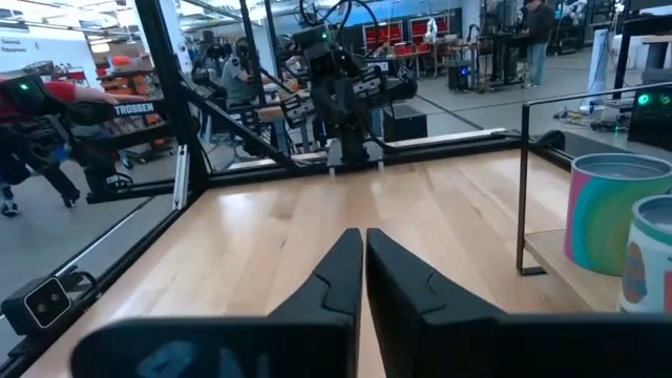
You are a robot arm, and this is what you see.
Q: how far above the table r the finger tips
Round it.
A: about 19 centimetres
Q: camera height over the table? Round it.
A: about 25 centimetres
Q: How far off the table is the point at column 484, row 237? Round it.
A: about 0 centimetres
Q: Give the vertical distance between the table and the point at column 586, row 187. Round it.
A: about 12 centimetres
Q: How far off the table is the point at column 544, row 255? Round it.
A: about 5 centimetres
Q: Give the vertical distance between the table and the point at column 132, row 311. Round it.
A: about 0 centimetres
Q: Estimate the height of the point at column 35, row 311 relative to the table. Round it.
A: about 4 centimetres
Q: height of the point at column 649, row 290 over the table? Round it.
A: about 9 centimetres
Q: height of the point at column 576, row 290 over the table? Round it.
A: about 5 centimetres
